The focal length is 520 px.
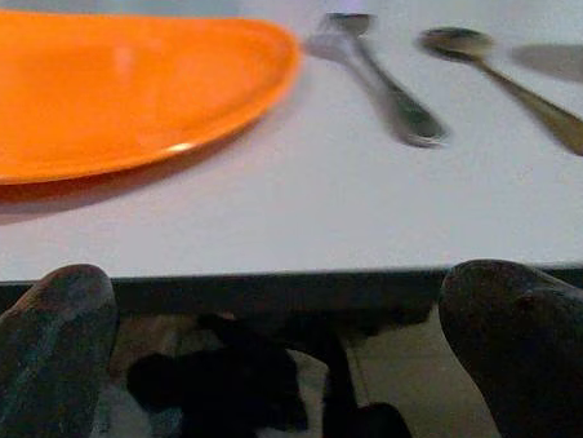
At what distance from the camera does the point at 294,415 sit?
63.7cm

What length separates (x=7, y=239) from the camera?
0.557 ft

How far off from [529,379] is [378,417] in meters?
0.697

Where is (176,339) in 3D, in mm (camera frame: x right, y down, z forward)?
(-156, 162, 689)

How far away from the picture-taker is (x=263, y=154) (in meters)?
0.228

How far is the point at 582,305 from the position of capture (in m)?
0.076

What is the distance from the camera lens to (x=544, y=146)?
0.809 ft

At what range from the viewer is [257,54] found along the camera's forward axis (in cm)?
30.5

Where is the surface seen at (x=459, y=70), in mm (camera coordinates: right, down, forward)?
(101, -89, 327)

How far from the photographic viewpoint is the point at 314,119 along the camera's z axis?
0.850 ft

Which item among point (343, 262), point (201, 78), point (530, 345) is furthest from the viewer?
point (201, 78)

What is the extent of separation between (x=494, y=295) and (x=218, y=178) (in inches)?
5.51

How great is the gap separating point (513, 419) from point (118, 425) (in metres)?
0.578

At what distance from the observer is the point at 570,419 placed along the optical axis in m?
0.070

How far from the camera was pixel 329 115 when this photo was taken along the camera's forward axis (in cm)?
26.4

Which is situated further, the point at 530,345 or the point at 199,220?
the point at 199,220

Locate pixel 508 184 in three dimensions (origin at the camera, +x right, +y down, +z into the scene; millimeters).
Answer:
(87, -14, 218)

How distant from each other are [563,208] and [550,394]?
150 millimetres

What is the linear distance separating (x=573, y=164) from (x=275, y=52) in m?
0.160

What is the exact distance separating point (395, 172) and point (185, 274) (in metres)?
0.104

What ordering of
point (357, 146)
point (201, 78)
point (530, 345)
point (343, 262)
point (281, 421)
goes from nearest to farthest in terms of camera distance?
point (530, 345) < point (343, 262) < point (357, 146) < point (201, 78) < point (281, 421)

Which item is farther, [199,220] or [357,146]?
[357,146]

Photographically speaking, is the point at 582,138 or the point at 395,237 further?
the point at 582,138
